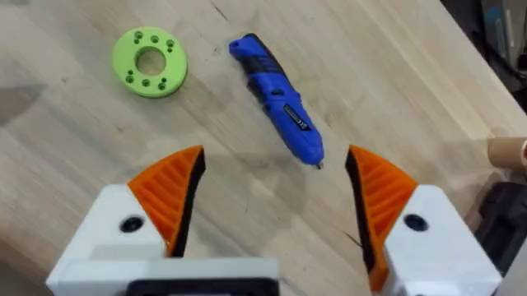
Input: How far is the disc from where the picture was taken, in m? Leave out the unit.
Output: 0.393
Input: Depth reading at the screwdriver, in m? Leave out the unit.
Output: 0.404
Input: Set the gripper width for the disc: how wide is it, in m? Leave out the unit.
Output: 0.090
Input: Distance between the disc at (148, 61) and the screwdriver at (277, 99) please
I need it in m. Leave out the unit.
Output: 0.175
